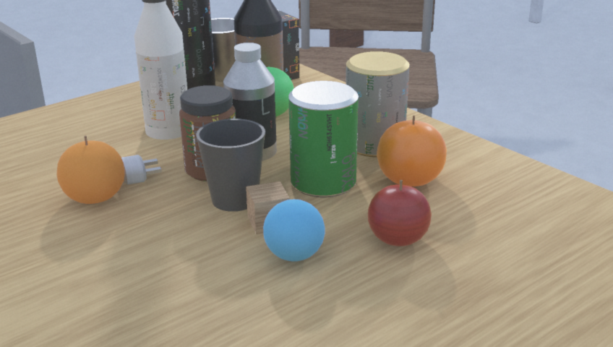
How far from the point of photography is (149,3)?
2.967ft

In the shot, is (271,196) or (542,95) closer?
(271,196)

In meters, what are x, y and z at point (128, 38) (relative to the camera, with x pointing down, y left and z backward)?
(-0.711, 0.940, -4.028)

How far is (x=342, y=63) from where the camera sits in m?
2.31

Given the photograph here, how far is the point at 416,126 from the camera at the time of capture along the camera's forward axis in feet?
2.71

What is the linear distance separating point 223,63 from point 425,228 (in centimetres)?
51.2

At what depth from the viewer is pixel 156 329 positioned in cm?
64.1

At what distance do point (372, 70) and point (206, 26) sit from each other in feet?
0.92

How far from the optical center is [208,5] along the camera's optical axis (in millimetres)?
1032

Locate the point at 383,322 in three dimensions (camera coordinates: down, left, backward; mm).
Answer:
(126, -65, -646)

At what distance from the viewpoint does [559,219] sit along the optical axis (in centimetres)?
78.9

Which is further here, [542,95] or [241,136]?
[542,95]

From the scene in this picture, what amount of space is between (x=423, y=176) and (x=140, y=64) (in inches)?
14.66

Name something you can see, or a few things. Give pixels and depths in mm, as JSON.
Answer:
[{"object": "ball", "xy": [293, 230], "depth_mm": 692}, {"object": "can", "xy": [377, 95], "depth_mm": 877}]

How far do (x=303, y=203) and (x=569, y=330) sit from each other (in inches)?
10.08

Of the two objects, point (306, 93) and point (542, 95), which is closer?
point (306, 93)

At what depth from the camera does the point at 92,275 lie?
710mm

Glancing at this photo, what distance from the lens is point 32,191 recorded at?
0.85 metres
